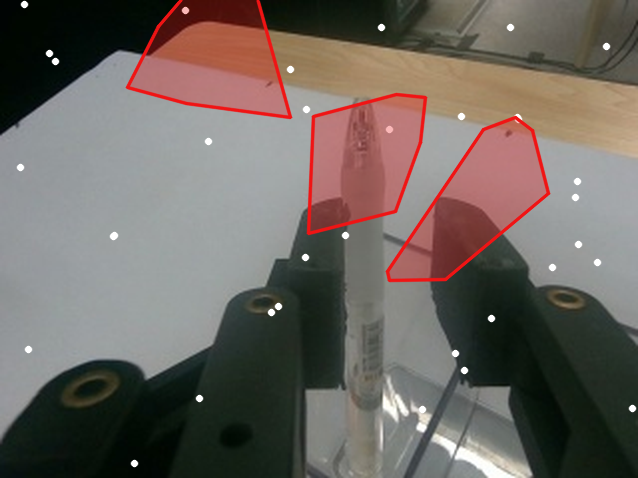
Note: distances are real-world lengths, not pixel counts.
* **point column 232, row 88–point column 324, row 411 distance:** 0.285m
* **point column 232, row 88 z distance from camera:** 0.377m
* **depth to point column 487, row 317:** 0.075m
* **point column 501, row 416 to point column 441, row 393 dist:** 0.026m
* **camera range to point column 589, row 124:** 0.292m
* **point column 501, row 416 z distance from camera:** 0.178m
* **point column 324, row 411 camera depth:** 0.197m
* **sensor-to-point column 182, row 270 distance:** 0.267m
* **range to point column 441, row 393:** 0.189m
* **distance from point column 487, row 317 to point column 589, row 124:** 0.288m
